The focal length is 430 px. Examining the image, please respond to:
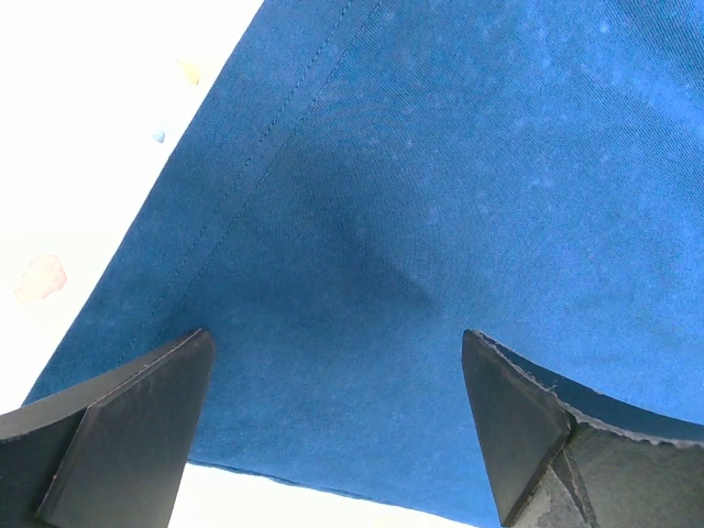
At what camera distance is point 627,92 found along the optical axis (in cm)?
14.8

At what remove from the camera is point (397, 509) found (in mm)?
210

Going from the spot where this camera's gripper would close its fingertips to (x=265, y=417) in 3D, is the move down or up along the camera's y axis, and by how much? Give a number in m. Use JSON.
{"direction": "down", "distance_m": 0.036}

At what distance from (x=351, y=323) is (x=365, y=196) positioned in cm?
4.9

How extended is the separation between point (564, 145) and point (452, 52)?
0.176ft

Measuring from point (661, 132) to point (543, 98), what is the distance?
0.171 feet

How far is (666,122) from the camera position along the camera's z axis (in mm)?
155

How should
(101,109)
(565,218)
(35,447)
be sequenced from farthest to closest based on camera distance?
(565,218) > (101,109) > (35,447)

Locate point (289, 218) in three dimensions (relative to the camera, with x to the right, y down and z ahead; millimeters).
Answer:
(-23, -16, 141)

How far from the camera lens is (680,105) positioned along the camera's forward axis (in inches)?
6.04

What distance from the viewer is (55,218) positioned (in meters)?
0.127

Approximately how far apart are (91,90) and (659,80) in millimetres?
182

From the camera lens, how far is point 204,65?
0.119 m

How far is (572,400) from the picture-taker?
0.084 meters

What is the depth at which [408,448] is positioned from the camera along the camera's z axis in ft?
0.641

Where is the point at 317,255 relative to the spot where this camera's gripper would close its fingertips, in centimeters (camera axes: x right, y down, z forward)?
(-0.6, -2.8, 0.0)

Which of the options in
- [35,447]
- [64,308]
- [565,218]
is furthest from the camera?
[565,218]

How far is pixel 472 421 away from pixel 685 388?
0.119 meters

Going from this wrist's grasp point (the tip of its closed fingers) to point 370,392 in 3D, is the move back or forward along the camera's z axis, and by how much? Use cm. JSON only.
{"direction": "forward", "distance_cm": 2.9}

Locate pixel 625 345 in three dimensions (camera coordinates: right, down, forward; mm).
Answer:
(124, 36, 197)

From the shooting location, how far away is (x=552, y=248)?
167 mm

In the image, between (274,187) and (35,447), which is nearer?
(35,447)

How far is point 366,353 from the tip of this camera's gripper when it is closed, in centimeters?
2.6

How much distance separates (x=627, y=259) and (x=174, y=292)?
0.177 metres

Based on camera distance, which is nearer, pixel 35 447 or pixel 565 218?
pixel 35 447

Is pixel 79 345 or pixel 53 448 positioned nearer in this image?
pixel 53 448

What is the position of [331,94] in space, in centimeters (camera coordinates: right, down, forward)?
(-0.8, -5.2, 12.9)
